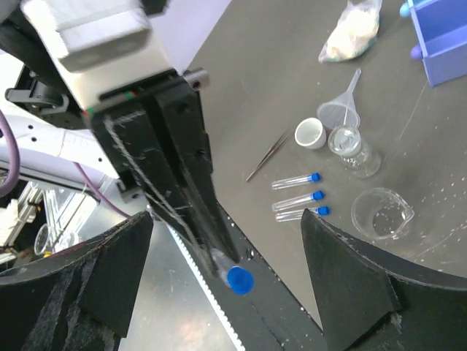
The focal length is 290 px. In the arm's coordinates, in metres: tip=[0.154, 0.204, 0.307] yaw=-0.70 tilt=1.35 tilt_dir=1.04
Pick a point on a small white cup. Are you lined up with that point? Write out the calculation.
Small white cup: at (310, 133)
Where the gripper would land if it went straight down: (368, 268)
Gap right in the image ≈ -0.042 m
Gap up in the image ≈ 0.202 m
Image right, in the arm's axes = (cos(yaw), sin(yaw)) = (cos(-0.70), sin(-0.70)) = (0.765, -0.644)
Image up, in the arm's axes = (-sin(yaw), cos(yaw)) = (0.644, 0.765)
Move = gap right × image right + gap up × image up = -0.042 × (0.765, -0.644) + 0.202 × (0.644, 0.765) = (0.098, 0.182) m
New position = tip + move = (0.154, 0.204) + (0.098, 0.182) = (0.252, 0.386) m
Distance to move = √(0.098² + 0.182²) = 0.207 m
Lined up (within 0.02 m)? 0.207 ≥ 0.02, so no
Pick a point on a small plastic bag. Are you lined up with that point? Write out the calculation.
Small plastic bag: at (354, 33)
Where the gripper would land if it went straight down: (368, 268)
Gap right in the image ≈ 0.054 m, after correcting for the viewing angle (in raw pixels, the point is left of the landing spot)
Gap up in the image ≈ 0.343 m
Image right, in the arm's axes = (cos(yaw), sin(yaw)) = (cos(-0.70), sin(-0.70)) = (0.765, -0.644)
Image up, in the arm's axes = (-sin(yaw), cos(yaw)) = (0.644, 0.765)
Move = gap right × image right + gap up × image up = 0.054 × (0.765, -0.644) + 0.343 × (0.644, 0.765) = (0.262, 0.228) m
New position = tip + move = (0.154, 0.204) + (0.262, 0.228) = (0.416, 0.432) m
Distance to move = √(0.262² + 0.228²) = 0.347 m
Lined up (within 0.02 m)? 0.347 ≥ 0.02, so no
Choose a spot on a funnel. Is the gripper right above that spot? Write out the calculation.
Funnel: at (338, 112)
Where the gripper would land if it went straight down: (368, 268)
Gap right in the image ≈ 0.006 m, after correcting for the viewing angle (in raw pixels, the point is left of the landing spot)
Gap up in the image ≈ 0.217 m
Image right, in the arm's axes = (cos(yaw), sin(yaw)) = (cos(-0.70), sin(-0.70)) = (0.765, -0.644)
Image up, in the arm's axes = (-sin(yaw), cos(yaw)) = (0.644, 0.765)
Move = gap right × image right + gap up × image up = 0.006 × (0.765, -0.644) + 0.217 × (0.644, 0.765) = (0.144, 0.162) m
New position = tip + move = (0.154, 0.204) + (0.144, 0.162) = (0.298, 0.366) m
Distance to move = √(0.144² + 0.162²) = 0.217 m
Lined up (within 0.02 m)? 0.217 ≥ 0.02, so no
